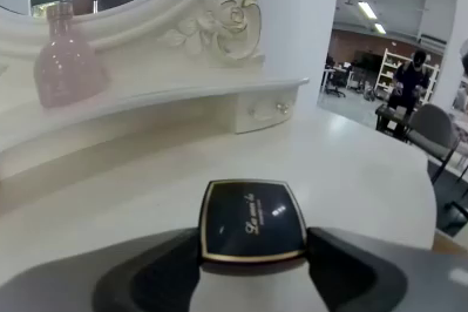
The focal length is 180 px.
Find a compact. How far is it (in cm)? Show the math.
Pixel: (251, 221)
Edges: (199, 222), (304, 222)
Size in the image = 304 − 199 = 105 px
Physical size ≈ 5.9 cm
Distance = focal length × physical size ÷ size in the image = 180 × 5.9 ÷ 105 = 10.1 cm
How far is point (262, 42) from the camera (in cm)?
42.8
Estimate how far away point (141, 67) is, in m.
0.23
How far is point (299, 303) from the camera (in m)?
0.10
